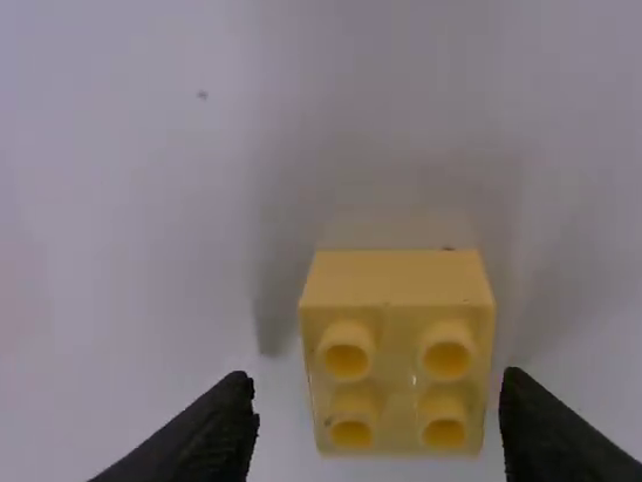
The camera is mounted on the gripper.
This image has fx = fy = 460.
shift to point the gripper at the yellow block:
3 mm to the right / 21 mm up.
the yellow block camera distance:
75 mm.
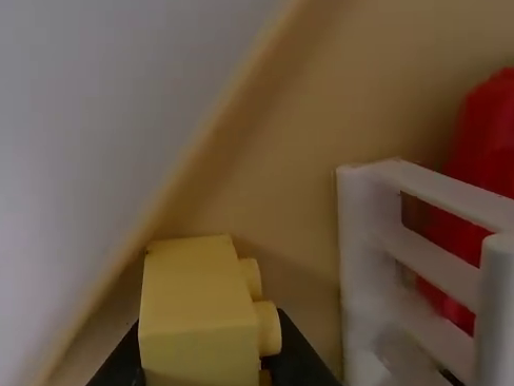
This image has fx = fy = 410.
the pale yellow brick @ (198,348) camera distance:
64 mm.
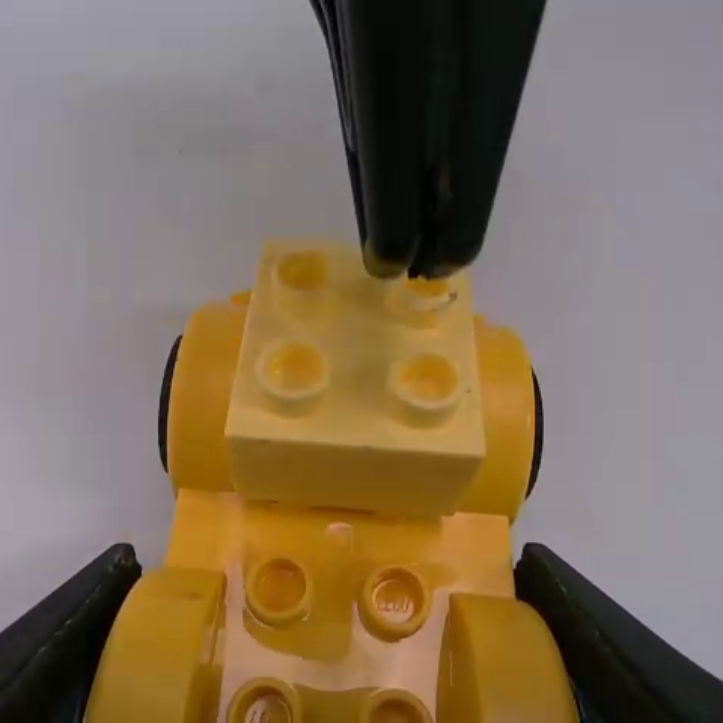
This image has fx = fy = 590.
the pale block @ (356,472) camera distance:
75 mm.
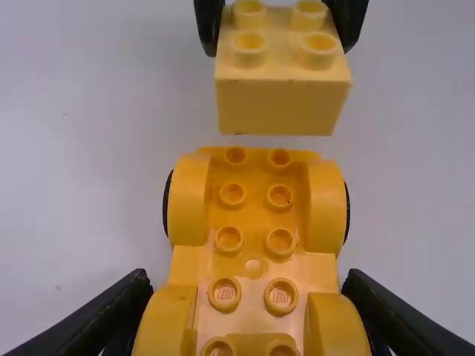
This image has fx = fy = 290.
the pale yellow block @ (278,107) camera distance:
73 mm.
